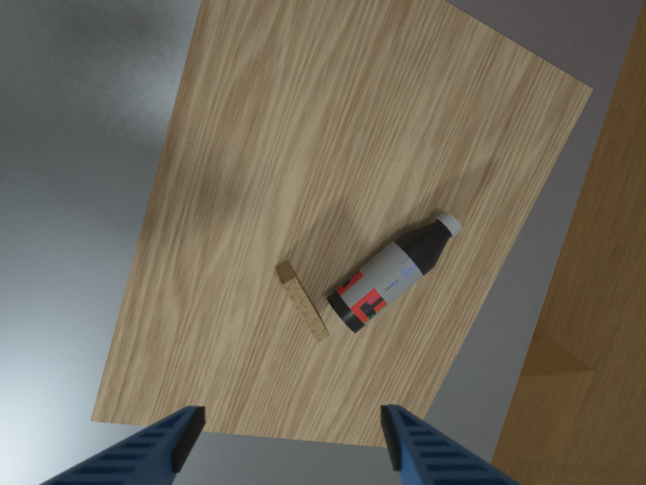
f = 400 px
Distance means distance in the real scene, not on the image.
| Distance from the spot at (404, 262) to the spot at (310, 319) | 12 centimetres |
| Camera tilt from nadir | 25° |
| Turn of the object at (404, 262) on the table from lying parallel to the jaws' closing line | 38° |
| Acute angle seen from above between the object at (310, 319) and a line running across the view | 64° |
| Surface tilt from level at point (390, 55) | 0° |
